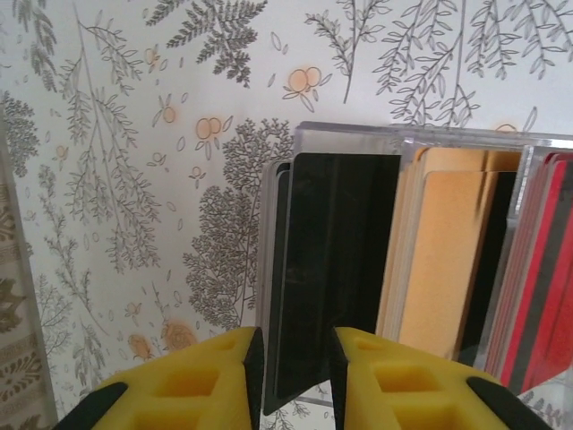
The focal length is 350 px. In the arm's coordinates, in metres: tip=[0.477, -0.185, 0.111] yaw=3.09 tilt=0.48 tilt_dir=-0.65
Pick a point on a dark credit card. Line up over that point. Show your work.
Dark credit card: pixel (345, 260)
Where the gripper would land: (322, 308)
Offset right in the image: about 0.005 m
Offset up in the image: about 0.014 m
Image right, in the arm's axes = (cos(yaw), sin(yaw)) = (cos(3.09), sin(3.09)) = (-0.999, 0.052)
Image up, in the arm's axes = (-sin(yaw), cos(yaw)) = (-0.052, -0.999)
Move = offset right * image right + offset up * image up = 0.005 * (-0.999, 0.052) + 0.014 * (-0.052, -0.999) = (-0.006, -0.014) m
Target = tip + move = (0.477, -0.185) + (-0.006, -0.014) = (0.471, -0.199) m
Distance to move = sqrt((-0.006)^2 + (-0.014)^2) = 0.015 m
Lined up already (within 0.02 m)? 0.015 < 0.02, so yes
